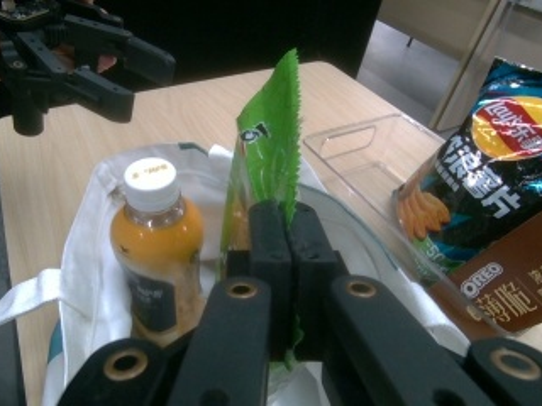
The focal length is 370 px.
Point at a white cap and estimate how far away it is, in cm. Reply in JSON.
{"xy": [149, 173], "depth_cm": 20.7}
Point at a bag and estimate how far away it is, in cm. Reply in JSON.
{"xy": [85, 285], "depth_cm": 23.9}
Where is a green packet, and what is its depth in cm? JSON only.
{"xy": [265, 163], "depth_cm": 12.6}
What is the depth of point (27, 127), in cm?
31.2
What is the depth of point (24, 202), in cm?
40.5
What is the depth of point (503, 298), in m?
0.24
